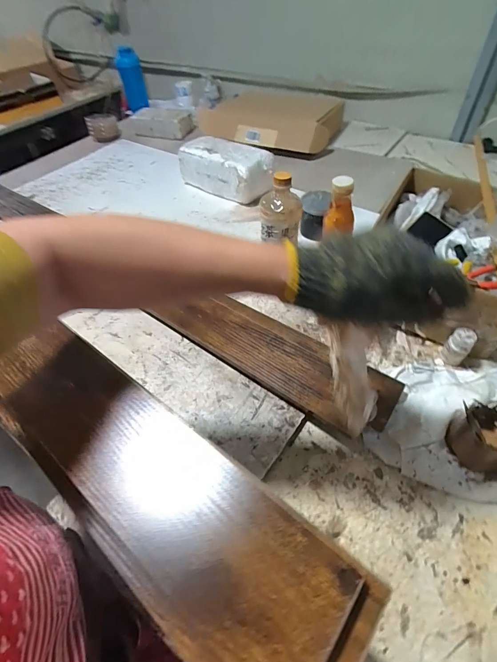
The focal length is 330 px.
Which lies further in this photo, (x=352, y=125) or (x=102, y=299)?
(x=352, y=125)

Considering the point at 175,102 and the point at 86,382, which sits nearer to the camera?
the point at 86,382

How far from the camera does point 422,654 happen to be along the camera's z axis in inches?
12.77

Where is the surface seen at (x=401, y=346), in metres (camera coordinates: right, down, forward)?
(0.260, 0.027, 0.566)

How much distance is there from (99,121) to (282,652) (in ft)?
5.131

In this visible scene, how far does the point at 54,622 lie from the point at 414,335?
58.2 centimetres

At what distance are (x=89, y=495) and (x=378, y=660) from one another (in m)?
0.323

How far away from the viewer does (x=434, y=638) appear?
332 millimetres

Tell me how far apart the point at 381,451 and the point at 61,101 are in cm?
227.7

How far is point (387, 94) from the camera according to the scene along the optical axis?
1.132 metres

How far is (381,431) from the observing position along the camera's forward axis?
461mm

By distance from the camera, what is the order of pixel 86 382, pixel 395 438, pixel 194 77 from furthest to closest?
1. pixel 194 77
2. pixel 395 438
3. pixel 86 382

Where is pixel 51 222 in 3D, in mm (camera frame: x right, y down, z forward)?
(-146, -80, 247)

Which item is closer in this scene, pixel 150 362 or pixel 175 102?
pixel 150 362

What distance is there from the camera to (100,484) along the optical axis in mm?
253

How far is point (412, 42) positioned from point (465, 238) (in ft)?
2.849

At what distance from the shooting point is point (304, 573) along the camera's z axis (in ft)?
0.686

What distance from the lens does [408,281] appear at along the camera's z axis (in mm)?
247

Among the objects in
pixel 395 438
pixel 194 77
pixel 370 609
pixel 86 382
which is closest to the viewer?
pixel 370 609

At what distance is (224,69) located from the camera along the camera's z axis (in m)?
1.355

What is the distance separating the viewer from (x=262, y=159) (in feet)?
2.650

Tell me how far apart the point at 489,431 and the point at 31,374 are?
1.827ft

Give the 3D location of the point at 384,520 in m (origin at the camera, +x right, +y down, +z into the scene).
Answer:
(0.164, 0.227, 0.401)
